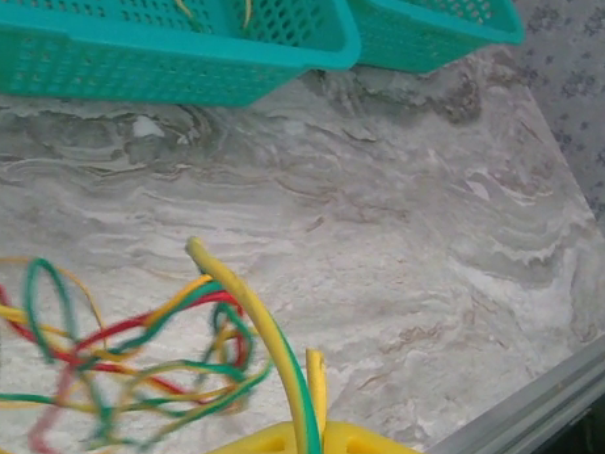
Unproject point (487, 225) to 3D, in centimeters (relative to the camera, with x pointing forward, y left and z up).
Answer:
(55.0, -19.8, 0.2)

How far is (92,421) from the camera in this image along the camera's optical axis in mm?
276

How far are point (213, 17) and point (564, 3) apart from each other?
57.5 cm

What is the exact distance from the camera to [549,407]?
48.5 centimetres

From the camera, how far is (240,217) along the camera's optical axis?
0.39 meters

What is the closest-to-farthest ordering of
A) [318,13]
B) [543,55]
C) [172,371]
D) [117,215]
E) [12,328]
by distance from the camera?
[12,328], [172,371], [117,215], [318,13], [543,55]

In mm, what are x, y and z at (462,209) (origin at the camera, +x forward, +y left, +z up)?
(537, -167, 18)

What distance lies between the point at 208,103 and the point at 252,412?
0.760ft

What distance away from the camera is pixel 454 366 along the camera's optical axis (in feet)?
1.44

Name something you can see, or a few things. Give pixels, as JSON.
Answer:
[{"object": "green cable", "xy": [281, 364]}]

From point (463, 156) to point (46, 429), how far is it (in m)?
0.48

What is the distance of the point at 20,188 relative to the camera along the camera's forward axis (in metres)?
0.31

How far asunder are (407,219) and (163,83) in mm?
250

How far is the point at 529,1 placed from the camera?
0.80 meters

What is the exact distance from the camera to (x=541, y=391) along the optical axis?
19.20 inches

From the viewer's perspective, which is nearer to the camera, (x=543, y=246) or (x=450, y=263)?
(x=450, y=263)

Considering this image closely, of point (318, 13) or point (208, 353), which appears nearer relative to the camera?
point (208, 353)

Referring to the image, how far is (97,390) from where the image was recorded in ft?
0.93
